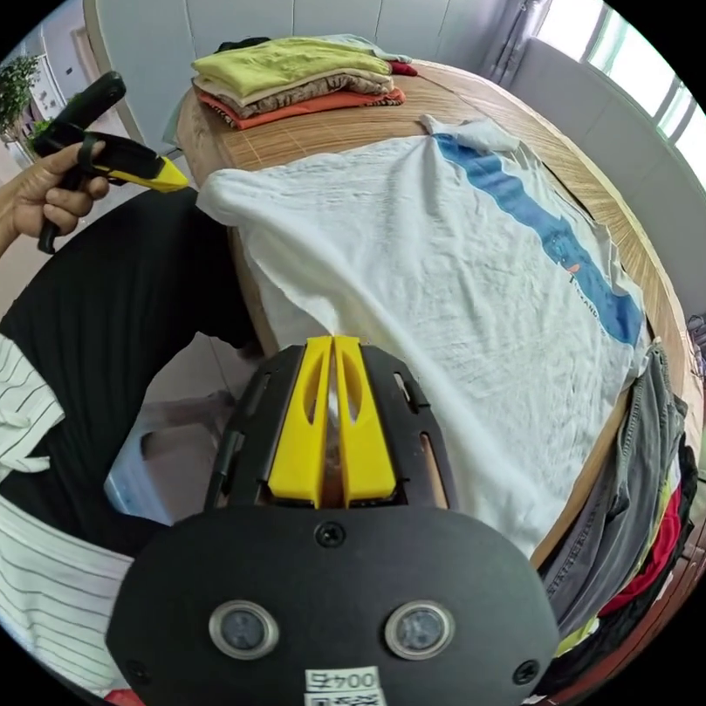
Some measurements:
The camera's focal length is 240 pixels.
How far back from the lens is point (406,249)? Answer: roughly 0.276 m
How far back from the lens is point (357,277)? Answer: roughly 0.235 m
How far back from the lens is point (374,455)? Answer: roughly 0.069 m
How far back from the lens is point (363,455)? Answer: roughly 0.068 m
